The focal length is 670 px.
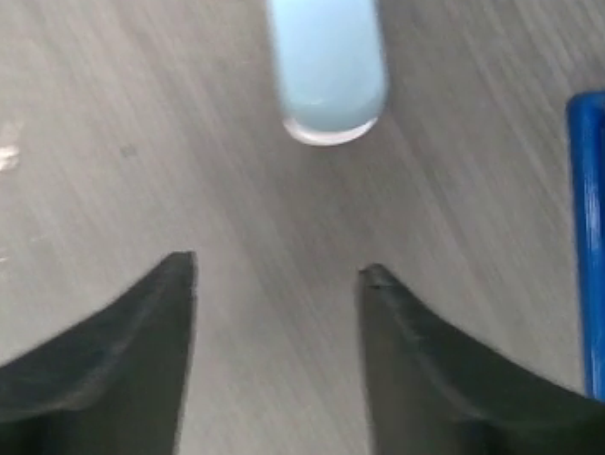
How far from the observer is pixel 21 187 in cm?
22.7

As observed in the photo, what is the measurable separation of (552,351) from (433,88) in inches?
3.80

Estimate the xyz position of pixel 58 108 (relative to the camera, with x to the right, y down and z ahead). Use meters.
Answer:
(-0.083, -0.041, 0.225)

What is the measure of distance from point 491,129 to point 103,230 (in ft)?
0.443

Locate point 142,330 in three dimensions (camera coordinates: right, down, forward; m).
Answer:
(-0.024, 0.015, 0.101)

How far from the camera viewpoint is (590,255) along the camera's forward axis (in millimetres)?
214

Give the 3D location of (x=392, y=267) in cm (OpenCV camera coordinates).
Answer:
(3.0, 1.3, 22.6)

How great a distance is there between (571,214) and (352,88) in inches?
3.89

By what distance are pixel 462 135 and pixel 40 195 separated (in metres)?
0.145

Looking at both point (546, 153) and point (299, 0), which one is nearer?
point (299, 0)

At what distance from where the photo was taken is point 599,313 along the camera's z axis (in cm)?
21.4

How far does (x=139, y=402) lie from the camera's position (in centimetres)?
10.0

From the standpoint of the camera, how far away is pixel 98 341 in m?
0.095

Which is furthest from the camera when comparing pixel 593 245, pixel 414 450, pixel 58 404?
pixel 593 245

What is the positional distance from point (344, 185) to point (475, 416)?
6.37 inches

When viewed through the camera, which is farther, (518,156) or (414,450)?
(518,156)

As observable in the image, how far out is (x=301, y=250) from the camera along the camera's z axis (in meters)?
0.227

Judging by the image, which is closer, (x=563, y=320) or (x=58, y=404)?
(x=58, y=404)

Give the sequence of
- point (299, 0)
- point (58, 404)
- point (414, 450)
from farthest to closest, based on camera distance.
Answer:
point (299, 0)
point (414, 450)
point (58, 404)

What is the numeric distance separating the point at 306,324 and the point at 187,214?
0.055 metres

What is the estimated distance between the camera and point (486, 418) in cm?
6.5

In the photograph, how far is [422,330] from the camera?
0.335 ft

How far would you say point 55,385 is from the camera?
7.8 cm
